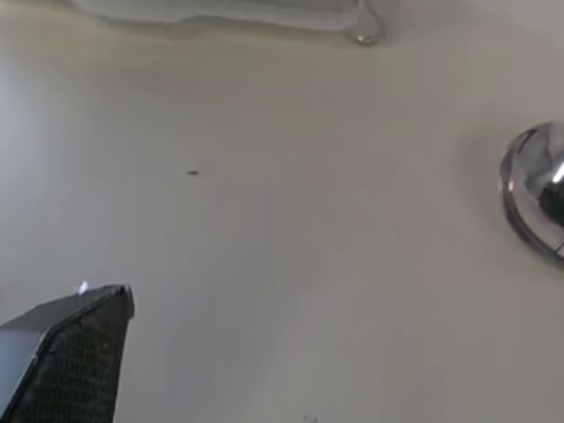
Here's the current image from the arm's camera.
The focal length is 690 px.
How far off is the surface at (288, 9) from whoever took this picture? A rough figure will do.
Answer: ~30 cm.
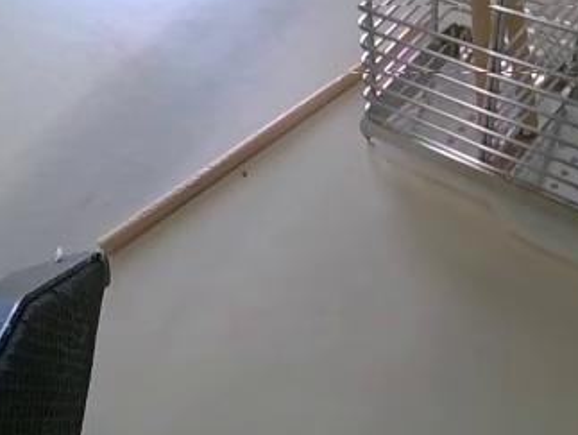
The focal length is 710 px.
How far off is the surface at (9, 314) from whoever took this picture? A rough figure will do.
Answer: ~7 cm.
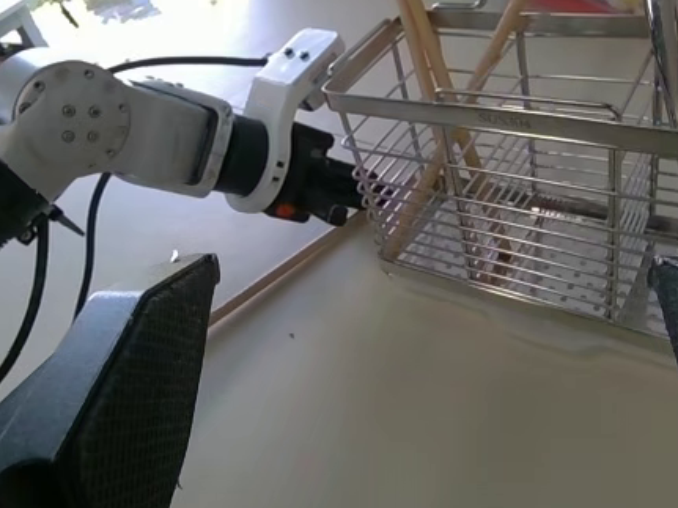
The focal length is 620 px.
How far off is the surface at (60, 162) from whoever took this picture? A rough figure will do.
Answer: ~29 cm.
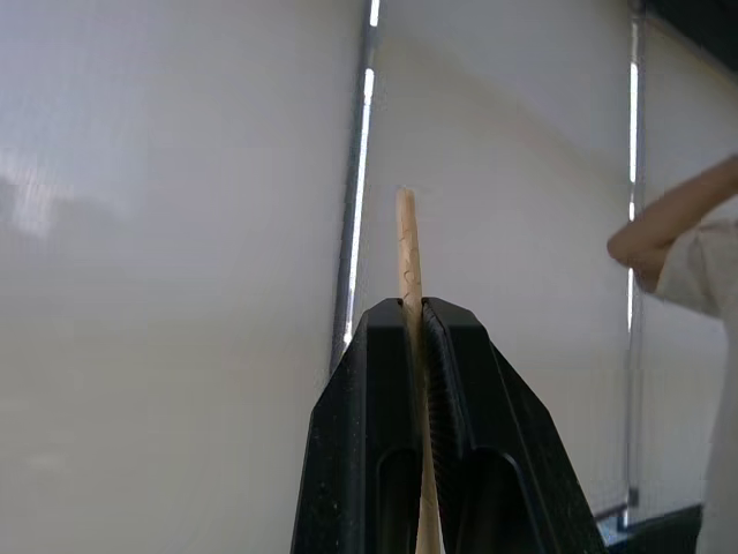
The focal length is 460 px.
How far off is the surface at (450, 391) from whoever took this picture? A rough figure will do.
Answer: ~7 cm.
